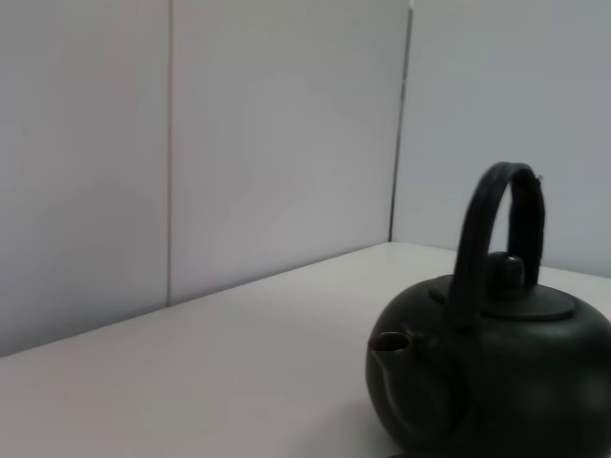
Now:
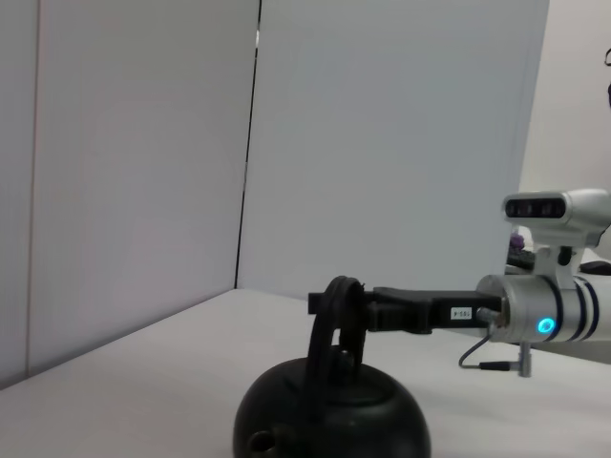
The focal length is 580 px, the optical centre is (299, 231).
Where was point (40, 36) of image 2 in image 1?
out of view
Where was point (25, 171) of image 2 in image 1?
[156, 91]
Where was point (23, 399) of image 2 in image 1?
[158, 325]
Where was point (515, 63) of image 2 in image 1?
out of view
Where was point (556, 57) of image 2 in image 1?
out of view
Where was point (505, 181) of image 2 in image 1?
out of view
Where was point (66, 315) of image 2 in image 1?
[205, 249]
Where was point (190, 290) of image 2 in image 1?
[338, 239]
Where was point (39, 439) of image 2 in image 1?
[165, 360]
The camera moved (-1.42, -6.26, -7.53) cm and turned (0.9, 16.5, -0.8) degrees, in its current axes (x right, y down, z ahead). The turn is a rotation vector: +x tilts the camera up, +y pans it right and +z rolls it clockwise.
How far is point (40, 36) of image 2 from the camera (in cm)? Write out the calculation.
Same point in image 1: out of view, so can't triangulate
Estimated depth ≈ 52.1 cm
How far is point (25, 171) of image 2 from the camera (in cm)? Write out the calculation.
Same point in image 1: (156, 91)
Lens distortion: small
Without the rotation = (156, 91) rotated by (-0.9, -16.5, 0.8) degrees = (-37, 80)
Disparity in y = 80 - 171 = -91 px
Pixels from centre = 80 - 231 = -151 px
Depth = (focal length × move down - pixels from centre × move ahead) / disparity = (580 × (-6.26) - (-151) × (-7.53)) / (-91) = (-3630.8 - 1137.03) / (-91) = -4767.83 / (-91) = 52.4 cm
